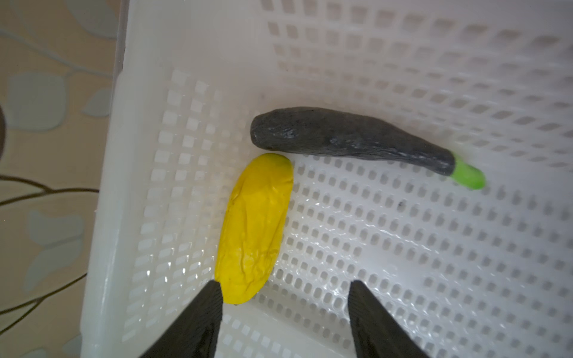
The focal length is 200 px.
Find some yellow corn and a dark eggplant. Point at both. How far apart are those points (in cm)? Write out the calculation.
Yellow corn: pixel (254, 229), depth ≈ 15.0 cm
Dark eggplant: pixel (350, 139), depth ≈ 13.9 cm
Gap in the image plane ≈ 9.2 cm
Depth gap = 15.0 − 13.9 = 1.1 cm
Straight-line distance = √(gap in the image plane² + depth gap²) = √(9.2² + 1.1²) = 9.3 cm
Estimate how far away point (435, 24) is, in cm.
8.0
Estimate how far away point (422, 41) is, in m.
0.088
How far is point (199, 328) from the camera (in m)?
0.071
